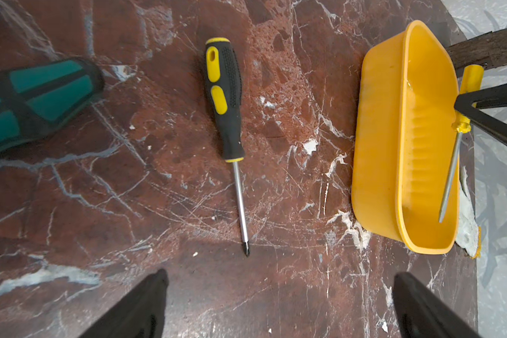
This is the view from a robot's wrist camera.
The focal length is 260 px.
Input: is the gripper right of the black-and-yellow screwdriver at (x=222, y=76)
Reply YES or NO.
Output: YES
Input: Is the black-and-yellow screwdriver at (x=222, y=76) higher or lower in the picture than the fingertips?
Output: higher
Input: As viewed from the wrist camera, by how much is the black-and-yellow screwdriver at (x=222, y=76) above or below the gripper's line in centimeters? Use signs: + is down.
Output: -4.5
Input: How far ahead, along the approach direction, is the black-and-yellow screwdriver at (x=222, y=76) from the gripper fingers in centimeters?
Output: 11.6
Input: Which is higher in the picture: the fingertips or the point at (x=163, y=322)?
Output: the fingertips
